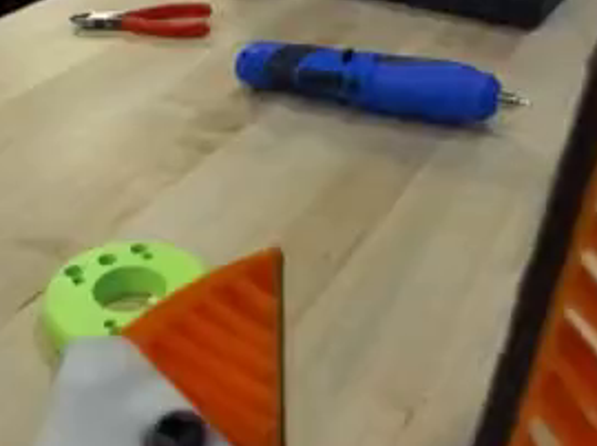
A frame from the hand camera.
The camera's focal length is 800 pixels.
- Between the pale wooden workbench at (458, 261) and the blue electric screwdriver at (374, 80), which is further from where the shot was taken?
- I think the blue electric screwdriver.
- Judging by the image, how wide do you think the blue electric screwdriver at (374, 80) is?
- 4.6 cm, roughly.
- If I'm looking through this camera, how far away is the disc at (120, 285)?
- It's roughly 43.6 cm from the lens.
